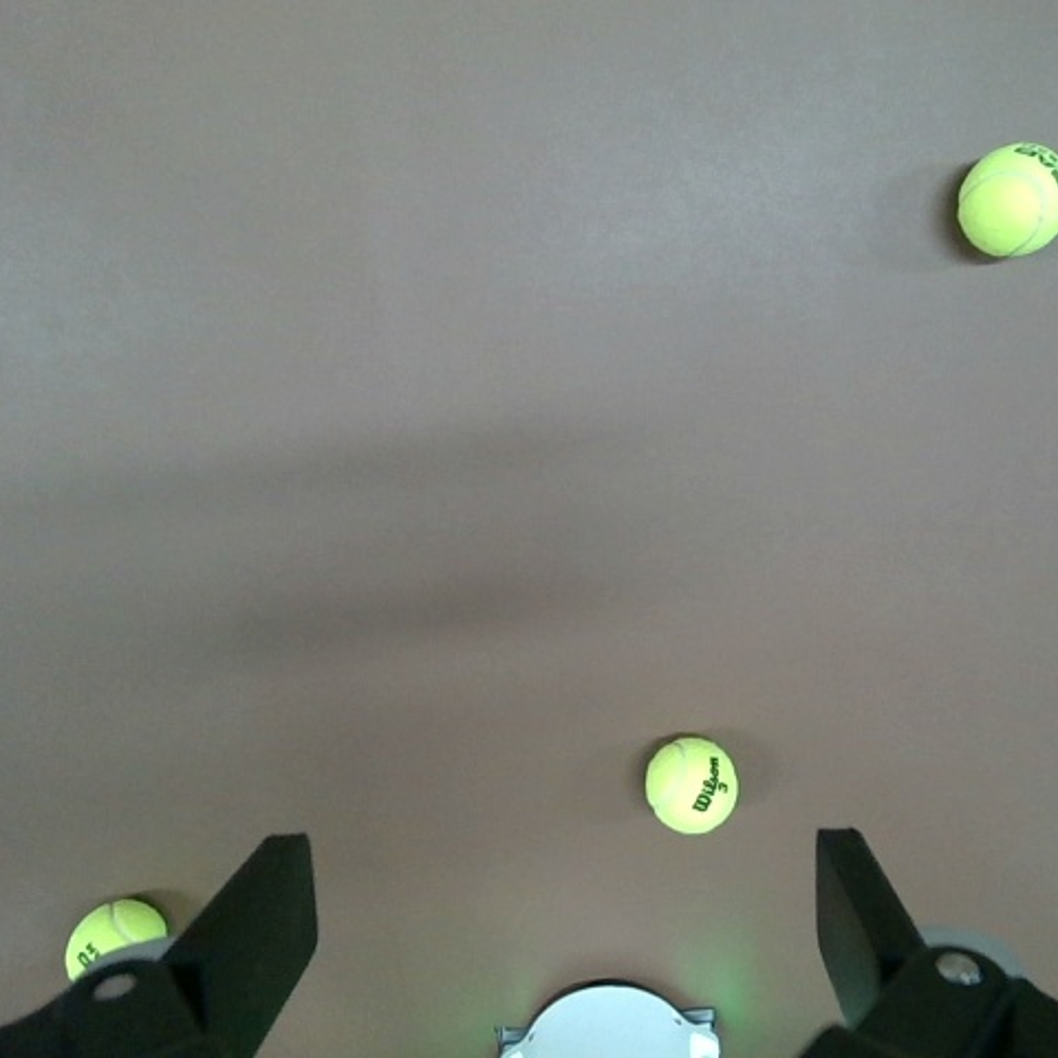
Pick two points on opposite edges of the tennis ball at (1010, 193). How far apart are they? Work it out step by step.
Physical size ≈ 6.4 cm
Edge pixels: (979, 162), (1054, 237)
Size in the image = √((1054 - 979)² + (237 - 162)²) = 106 px
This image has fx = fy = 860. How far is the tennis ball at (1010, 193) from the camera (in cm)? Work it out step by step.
Depth = focal length · physical size / size in the image = 860 · 6.4 / 106 = 51.9 cm
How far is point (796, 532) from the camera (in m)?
0.614
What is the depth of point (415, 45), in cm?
52.5
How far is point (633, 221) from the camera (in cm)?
55.6
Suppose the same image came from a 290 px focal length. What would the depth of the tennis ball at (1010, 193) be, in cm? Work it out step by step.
Depth = focal length · physical size / size in the image = 290 · 6.4 / 106 = 17.5 cm
